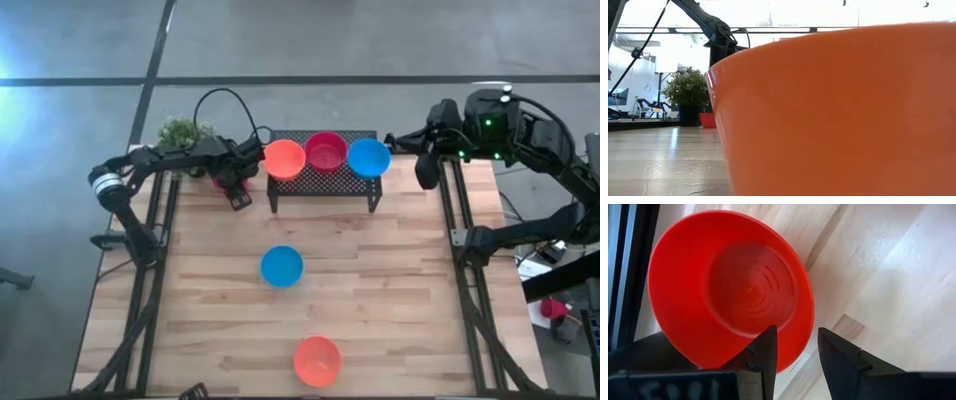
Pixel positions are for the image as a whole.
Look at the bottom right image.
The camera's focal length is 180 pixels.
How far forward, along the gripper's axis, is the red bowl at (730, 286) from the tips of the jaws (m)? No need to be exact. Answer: 0.06 m
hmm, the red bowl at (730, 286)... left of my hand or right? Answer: left
